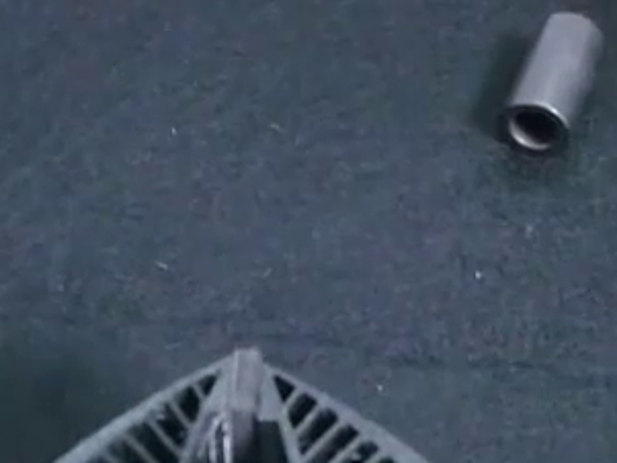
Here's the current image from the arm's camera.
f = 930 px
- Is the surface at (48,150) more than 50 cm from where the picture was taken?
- Nope.
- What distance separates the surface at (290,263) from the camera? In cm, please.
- 20.4 cm.
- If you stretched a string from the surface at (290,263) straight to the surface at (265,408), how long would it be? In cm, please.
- 8.6 cm.
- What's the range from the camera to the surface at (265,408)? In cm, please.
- 11.9 cm.
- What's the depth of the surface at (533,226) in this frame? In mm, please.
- 210 mm.
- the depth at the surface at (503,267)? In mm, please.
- 204 mm.
